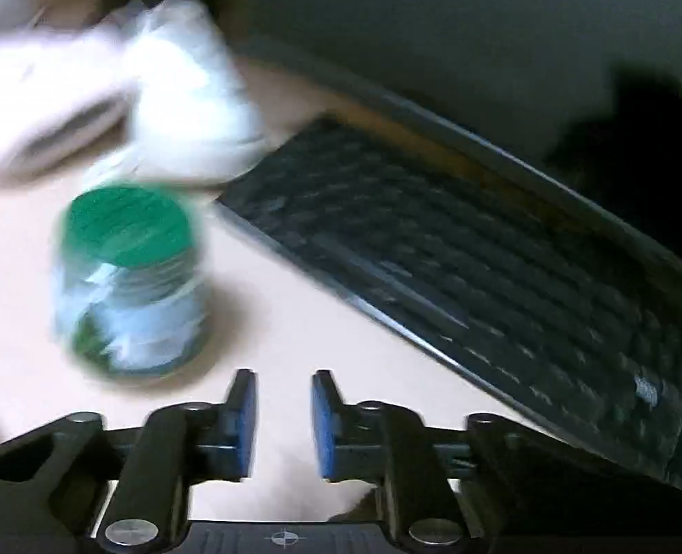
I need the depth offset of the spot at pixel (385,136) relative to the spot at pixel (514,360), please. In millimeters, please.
Approx. 130 mm.

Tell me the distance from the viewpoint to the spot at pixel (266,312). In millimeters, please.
Approx. 317 mm.

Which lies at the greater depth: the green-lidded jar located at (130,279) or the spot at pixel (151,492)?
The green-lidded jar located at (130,279).

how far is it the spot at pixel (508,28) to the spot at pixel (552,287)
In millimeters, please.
Approx. 185 mm.

